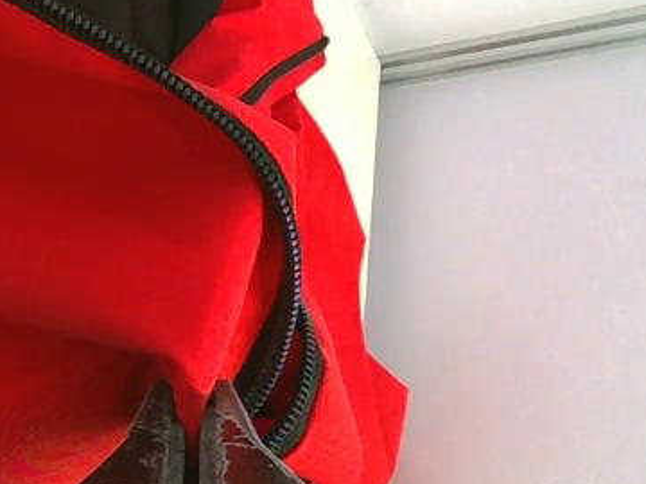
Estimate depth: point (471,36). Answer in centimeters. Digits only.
95.0

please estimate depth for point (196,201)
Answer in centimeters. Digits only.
14.8

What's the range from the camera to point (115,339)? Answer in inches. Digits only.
5.5

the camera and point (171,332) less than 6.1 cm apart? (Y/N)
N.

